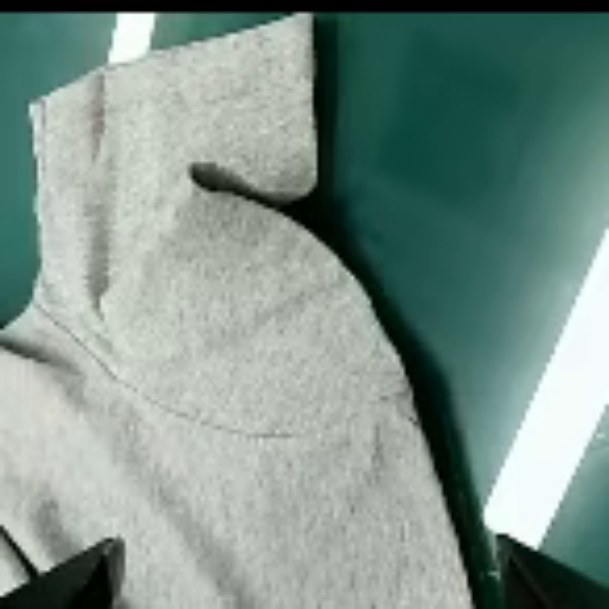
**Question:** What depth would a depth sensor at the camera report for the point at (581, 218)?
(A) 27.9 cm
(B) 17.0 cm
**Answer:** (A)

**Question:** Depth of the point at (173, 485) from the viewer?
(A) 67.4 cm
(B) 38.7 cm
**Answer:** (B)

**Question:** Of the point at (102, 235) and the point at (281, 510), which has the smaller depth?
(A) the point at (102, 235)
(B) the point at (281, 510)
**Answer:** (B)

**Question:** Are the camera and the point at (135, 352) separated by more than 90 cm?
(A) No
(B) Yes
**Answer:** (A)

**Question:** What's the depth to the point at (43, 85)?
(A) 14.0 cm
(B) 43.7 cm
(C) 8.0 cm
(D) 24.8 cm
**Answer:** (B)

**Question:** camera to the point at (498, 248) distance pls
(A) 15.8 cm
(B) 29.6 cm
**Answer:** (B)

